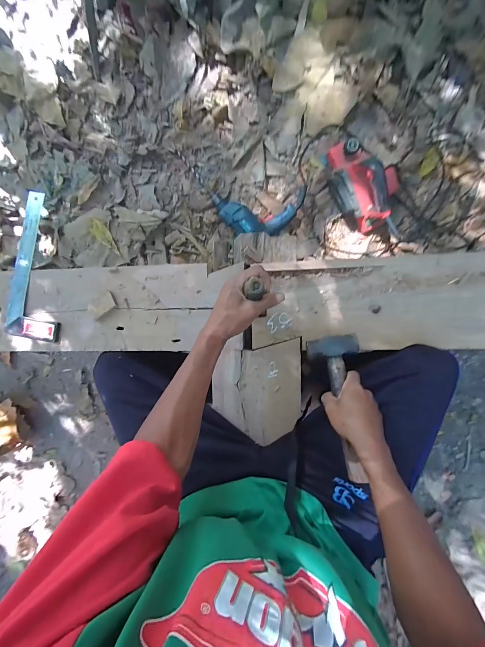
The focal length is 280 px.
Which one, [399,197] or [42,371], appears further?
[42,371]

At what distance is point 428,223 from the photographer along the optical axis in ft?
2.702

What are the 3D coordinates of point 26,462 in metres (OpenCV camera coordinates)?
(-0.793, 0.511, 1.027)

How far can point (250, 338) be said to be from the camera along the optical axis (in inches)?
21.38

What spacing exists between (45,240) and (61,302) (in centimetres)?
55.1

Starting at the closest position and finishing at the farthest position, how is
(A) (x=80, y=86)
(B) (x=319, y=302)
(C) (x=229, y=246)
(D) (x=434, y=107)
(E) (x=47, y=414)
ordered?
(B) (x=319, y=302), (C) (x=229, y=246), (D) (x=434, y=107), (A) (x=80, y=86), (E) (x=47, y=414)

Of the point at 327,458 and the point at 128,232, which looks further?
the point at 128,232

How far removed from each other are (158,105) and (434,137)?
0.831 m

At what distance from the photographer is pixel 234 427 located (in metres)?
0.544

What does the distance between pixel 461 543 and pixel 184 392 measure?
1054 millimetres

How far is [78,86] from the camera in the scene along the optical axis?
0.890m

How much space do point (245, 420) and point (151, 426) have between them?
0.743 ft

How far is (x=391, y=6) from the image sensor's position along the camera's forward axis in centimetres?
76.2

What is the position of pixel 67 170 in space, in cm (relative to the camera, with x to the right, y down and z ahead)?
(-58.3, -50.6, 93.1)

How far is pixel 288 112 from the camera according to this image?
845mm

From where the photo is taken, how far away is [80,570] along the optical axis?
214 millimetres

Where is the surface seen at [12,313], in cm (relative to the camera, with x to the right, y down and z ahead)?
(-48.2, -2.1, 58.5)

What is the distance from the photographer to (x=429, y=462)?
88.0 centimetres

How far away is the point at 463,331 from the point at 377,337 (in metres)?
0.139

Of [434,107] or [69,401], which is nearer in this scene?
[434,107]

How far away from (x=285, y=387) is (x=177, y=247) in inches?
24.06

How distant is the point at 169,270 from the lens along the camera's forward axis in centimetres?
55.0

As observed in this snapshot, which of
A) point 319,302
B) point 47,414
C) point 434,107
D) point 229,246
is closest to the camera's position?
point 319,302
